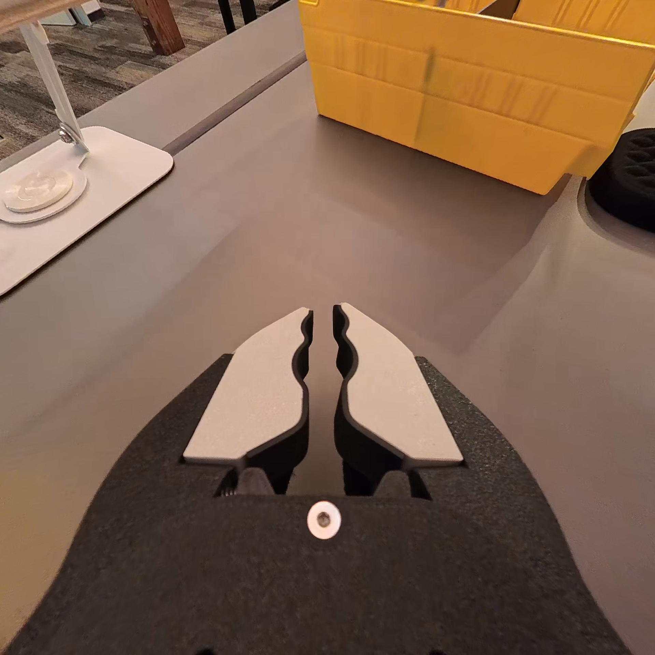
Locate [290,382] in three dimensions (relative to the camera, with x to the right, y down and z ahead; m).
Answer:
(-0.011, 0.017, 0.083)

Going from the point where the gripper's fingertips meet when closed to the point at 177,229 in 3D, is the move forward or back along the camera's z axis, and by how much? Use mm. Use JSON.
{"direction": "forward", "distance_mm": 109}

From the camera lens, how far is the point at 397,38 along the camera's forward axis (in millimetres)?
222

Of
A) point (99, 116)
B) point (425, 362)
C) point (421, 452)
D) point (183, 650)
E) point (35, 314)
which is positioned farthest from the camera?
point (99, 116)

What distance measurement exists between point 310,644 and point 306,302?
0.604 ft

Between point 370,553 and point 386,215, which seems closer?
point 370,553

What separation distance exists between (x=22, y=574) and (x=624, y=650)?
0.779 feet

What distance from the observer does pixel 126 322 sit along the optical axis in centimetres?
20.9

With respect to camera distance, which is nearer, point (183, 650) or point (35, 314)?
point (183, 650)

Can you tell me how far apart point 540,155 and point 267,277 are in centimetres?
24.4

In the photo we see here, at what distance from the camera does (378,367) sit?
90mm

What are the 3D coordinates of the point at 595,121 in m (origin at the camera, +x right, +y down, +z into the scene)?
(0.185, -0.142, 0.190)

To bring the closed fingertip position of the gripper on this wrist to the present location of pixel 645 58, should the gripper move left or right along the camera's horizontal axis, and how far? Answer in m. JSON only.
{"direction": "right", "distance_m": 0.184}

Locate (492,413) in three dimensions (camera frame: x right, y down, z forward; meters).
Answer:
(0.100, 0.052, 0.166)

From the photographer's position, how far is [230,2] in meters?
2.676

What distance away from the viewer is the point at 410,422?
0.236ft

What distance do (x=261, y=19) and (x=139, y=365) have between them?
0.639 meters

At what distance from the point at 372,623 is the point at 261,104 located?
1.507ft

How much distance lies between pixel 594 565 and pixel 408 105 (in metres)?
0.349

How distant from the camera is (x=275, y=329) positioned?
4.25 inches

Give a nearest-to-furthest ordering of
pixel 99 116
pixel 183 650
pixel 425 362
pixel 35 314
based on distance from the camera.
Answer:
pixel 183 650 < pixel 425 362 < pixel 35 314 < pixel 99 116

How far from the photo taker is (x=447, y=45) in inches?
8.15

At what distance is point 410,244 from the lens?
23.1 centimetres

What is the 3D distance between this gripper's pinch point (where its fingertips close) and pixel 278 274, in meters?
0.095

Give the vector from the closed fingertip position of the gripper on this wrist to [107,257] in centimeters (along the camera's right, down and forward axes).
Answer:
(-19.1, -5.2, 9.6)

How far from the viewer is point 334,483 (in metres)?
0.153

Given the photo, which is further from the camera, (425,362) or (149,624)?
(425,362)
